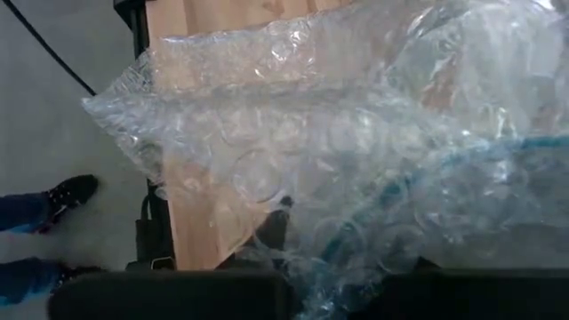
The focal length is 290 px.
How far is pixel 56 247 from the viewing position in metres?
1.056

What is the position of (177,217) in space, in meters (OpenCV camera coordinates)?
(-0.120, 0.064, 0.327)

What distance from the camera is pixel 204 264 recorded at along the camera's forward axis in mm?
312

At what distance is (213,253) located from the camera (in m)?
0.314

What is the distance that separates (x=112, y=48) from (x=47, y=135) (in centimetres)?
44.6

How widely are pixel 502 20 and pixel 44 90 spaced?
1.567 metres

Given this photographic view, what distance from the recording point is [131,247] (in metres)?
1.047

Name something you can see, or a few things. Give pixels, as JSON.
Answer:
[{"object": "wrap", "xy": [338, 133]}]

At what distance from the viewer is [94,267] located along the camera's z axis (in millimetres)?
1036

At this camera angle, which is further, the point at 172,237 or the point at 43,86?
the point at 43,86

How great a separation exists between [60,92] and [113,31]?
34.7 centimetres

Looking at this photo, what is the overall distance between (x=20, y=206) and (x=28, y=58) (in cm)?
73.4

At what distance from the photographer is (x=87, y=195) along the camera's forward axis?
1084 mm

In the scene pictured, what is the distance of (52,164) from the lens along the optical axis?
3.741 feet

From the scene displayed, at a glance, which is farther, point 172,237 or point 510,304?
point 172,237

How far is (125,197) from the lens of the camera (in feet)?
3.568

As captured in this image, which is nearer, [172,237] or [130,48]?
[172,237]

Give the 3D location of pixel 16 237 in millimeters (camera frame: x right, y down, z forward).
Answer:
(-997, 286, 1069)
